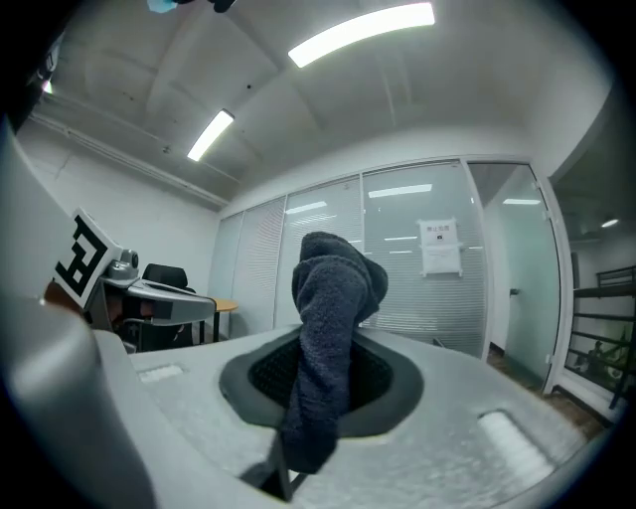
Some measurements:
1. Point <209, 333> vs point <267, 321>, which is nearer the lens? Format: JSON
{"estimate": "point <267, 321>"}
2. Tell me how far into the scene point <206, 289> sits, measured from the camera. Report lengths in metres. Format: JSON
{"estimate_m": 2.92}
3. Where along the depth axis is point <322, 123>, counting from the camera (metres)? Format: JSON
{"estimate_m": 2.19}
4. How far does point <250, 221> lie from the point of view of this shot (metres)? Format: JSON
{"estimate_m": 2.59}
